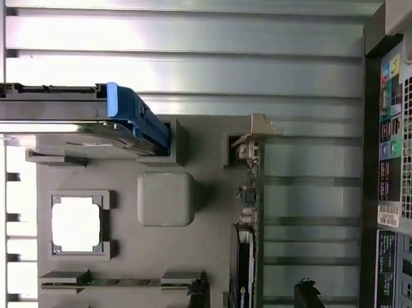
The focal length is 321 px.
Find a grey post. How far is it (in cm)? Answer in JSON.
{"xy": [164, 199], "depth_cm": 16.6}
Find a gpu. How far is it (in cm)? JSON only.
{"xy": [243, 280], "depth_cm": 23.4}
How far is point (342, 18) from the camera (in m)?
0.307
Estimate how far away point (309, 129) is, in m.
0.311
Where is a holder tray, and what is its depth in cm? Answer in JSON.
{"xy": [207, 244], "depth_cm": 30.9}
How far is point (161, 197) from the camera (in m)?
0.166
